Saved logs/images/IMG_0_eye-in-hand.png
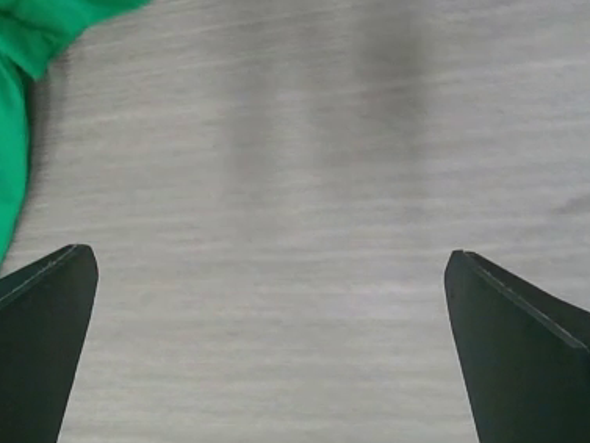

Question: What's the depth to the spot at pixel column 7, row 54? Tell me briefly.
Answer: 0.228 m, roughly.

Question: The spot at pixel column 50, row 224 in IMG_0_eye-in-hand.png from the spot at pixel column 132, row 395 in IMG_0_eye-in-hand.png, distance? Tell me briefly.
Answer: Estimated: 0.095 m.

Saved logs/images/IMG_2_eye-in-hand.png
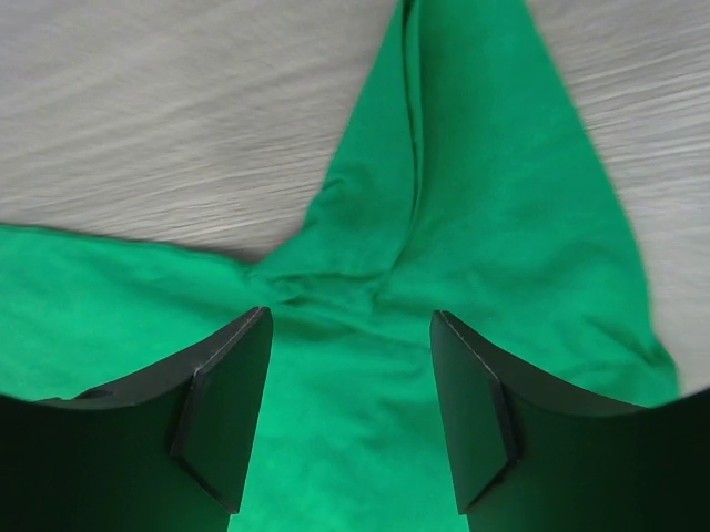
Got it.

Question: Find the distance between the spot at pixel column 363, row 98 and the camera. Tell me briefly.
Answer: Somewhere near 0.187 m.

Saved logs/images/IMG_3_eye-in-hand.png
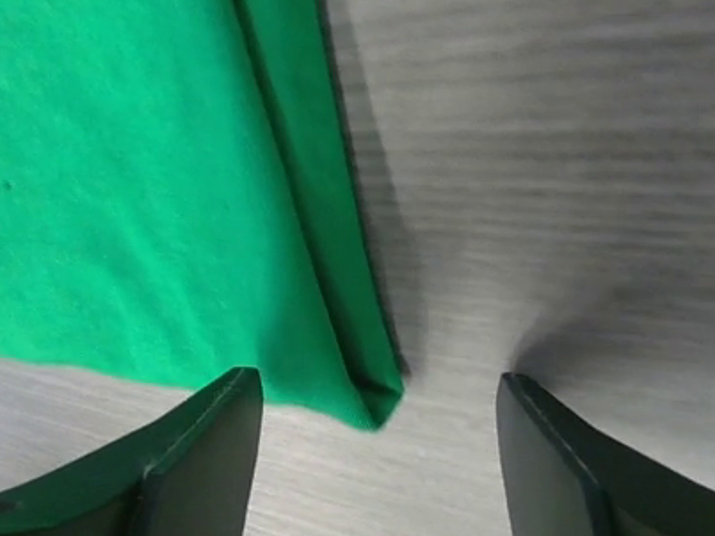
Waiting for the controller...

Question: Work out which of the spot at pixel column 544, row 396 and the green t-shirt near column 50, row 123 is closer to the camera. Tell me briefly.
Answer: Looks like the spot at pixel column 544, row 396.

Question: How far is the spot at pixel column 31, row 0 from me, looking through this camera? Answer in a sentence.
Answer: It's about 0.157 m away.

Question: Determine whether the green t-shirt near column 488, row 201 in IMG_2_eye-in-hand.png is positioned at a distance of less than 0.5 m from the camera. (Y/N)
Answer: Y

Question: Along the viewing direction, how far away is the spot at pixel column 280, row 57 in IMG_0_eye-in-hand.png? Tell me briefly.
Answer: 0.232 m.

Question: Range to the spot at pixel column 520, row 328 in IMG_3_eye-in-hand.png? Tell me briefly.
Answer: Roughly 0.141 m from the viewpoint.

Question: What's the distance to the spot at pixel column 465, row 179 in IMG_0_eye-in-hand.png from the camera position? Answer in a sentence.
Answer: That's 0.235 m.

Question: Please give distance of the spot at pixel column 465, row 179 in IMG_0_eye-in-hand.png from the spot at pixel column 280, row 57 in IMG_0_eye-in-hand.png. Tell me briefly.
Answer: Approximately 0.085 m.

